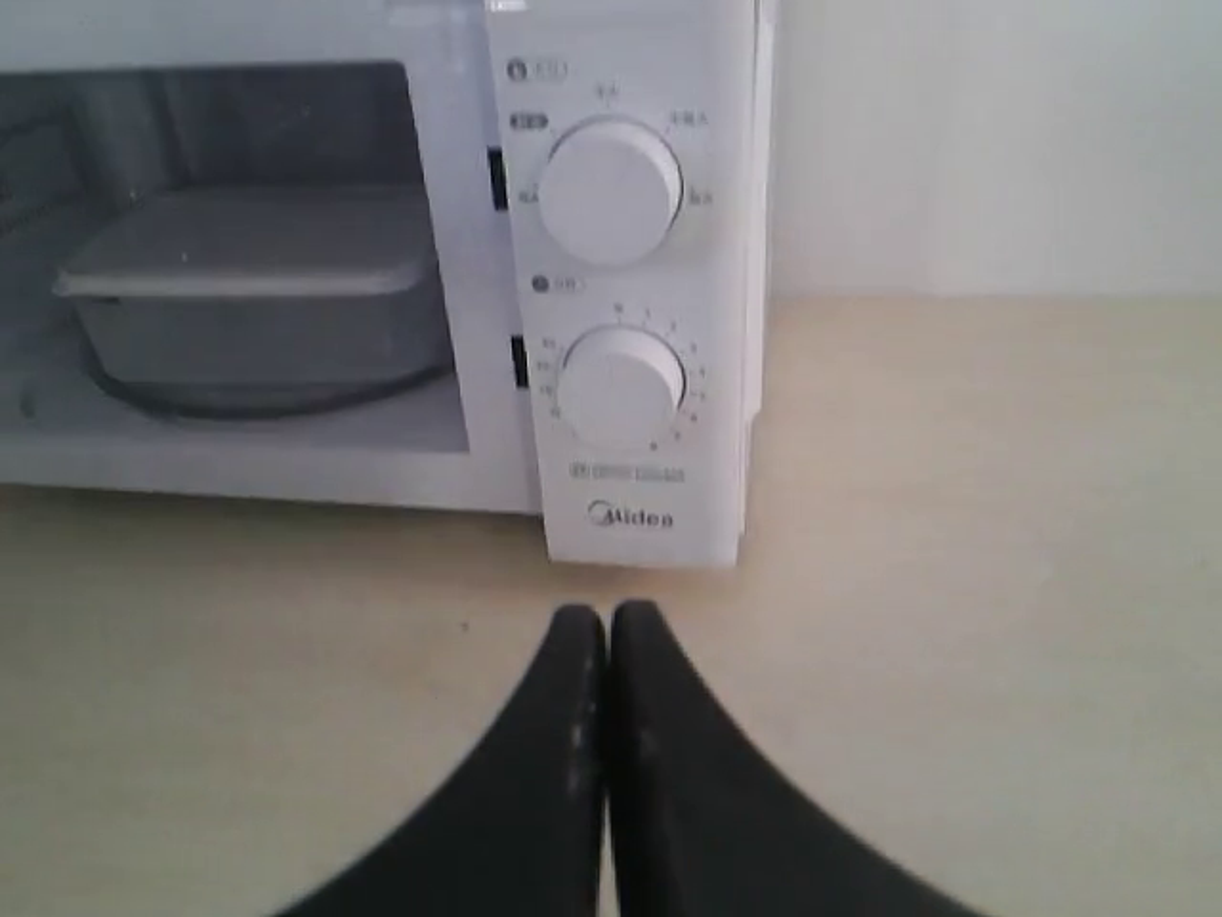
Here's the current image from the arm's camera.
In reality, the dial at (611, 191) is 4 centimeters wide.
The camera depth at the dial at (611, 191) is 30 centimeters.
